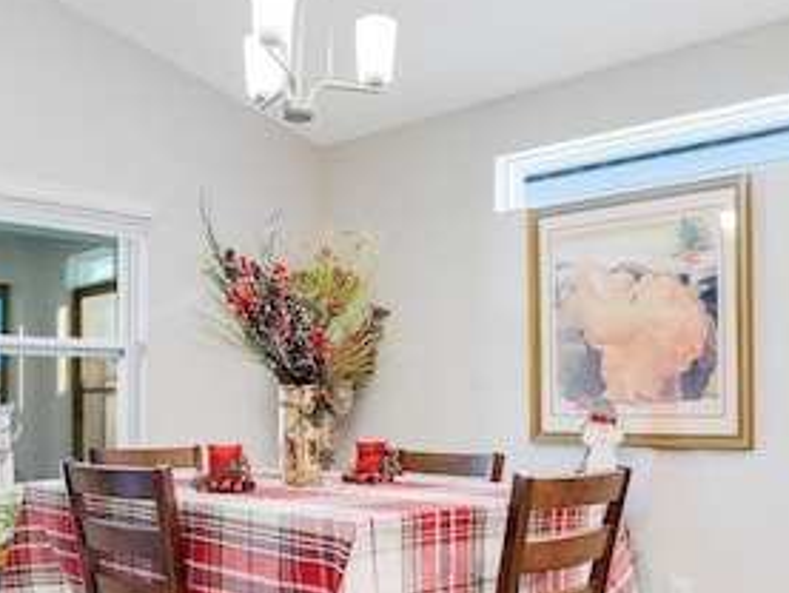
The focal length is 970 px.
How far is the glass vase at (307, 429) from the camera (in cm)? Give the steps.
Edges: (303, 385), (305, 486)
Real size ~ 24.9 cm
Apparent size = sqrt((305 - 303)**2 + (486 - 385)**2) = 101 px
Distance from the camera = focal length * real size / apparent size = 970 * 24.9 / 101 = 239.1 cm
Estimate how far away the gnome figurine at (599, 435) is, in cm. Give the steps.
Edges: (600, 396), (600, 472)
Real size ~ 26.7 cm
Apparent size = 472 - 396 = 76 px
Distance from the camera = focal length * real size / apparent size = 970 * 26.7 / 76 = 340.8 cm
